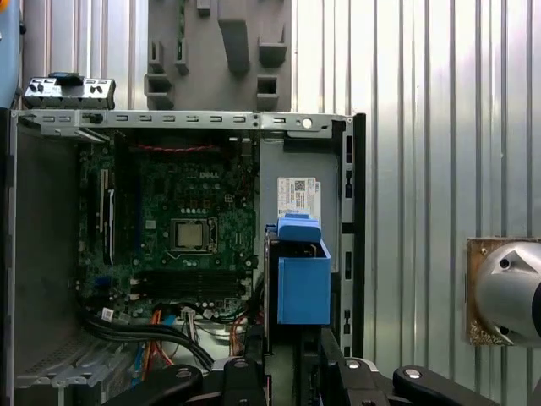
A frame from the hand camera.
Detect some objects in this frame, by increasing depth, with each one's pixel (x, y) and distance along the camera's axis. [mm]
silver metal bracket: [304, 126], 318 mm
silver cylindrical device: [508, 284], 438 mm
green motherboard: [157, 225], 465 mm

